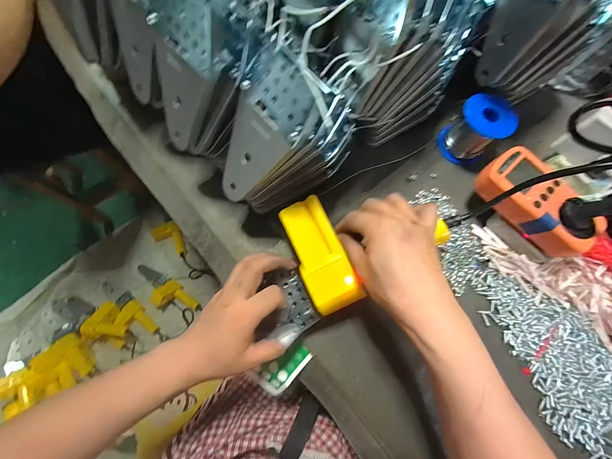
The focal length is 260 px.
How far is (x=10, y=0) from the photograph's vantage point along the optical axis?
0.406m

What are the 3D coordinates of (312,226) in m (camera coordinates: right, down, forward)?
(0.007, -0.003, 0.260)

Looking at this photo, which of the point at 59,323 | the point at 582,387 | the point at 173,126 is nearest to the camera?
the point at 173,126

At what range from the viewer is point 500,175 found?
0.293m

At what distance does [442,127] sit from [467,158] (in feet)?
0.196

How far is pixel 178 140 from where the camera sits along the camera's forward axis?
26.5cm

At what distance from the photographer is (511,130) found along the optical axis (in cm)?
32.4

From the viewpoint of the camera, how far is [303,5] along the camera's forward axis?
23.6 centimetres

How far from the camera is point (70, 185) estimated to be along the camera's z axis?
4.227 feet

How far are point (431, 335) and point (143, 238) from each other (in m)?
1.224

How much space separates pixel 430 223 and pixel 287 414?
1.034ft

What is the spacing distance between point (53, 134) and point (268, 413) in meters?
1.372

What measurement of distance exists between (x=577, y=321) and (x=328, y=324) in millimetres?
295

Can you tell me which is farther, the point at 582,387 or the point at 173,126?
the point at 582,387

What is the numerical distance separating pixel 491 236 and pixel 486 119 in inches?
5.88

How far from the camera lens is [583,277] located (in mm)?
315

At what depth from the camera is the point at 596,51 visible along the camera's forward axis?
1.377ft

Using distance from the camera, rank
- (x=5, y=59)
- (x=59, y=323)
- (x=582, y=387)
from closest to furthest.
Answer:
1. (x=582, y=387)
2. (x=5, y=59)
3. (x=59, y=323)

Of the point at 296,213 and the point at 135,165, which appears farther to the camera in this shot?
the point at 135,165

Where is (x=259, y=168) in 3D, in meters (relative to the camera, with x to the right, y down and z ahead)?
(-0.042, -0.054, 0.231)

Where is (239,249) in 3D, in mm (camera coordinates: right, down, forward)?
(-79, 23, 306)

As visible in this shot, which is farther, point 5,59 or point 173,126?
point 5,59

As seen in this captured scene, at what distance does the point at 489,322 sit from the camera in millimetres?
306
